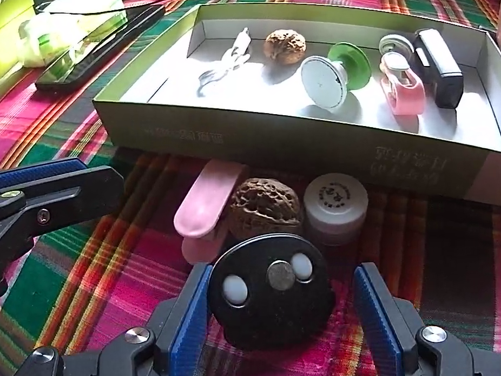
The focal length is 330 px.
If the image is cropped to the columns between its left edge and the walnut at pixel (x=285, y=44)'s center, is the pink clip at pixel (x=403, y=89)'s center inside the crop?
Answer: no
For the longest reach from an image edge to the small white jar at pixel (x=336, y=205), should the arm enter from the right or left edge?
Answer: left
With view-space z negative in front of the camera, would the walnut at pixel (x=285, y=44) or the black oval gadget at pixel (x=271, y=295) have a z of greater magnitude? Answer the black oval gadget at pixel (x=271, y=295) or the walnut at pixel (x=285, y=44).
Answer: the walnut
With left and right reversed by mistake, which of the pink clip at pixel (x=403, y=89) or the black oval gadget at pixel (x=271, y=295) would be picked as 'the one on the right'?
Answer: the black oval gadget
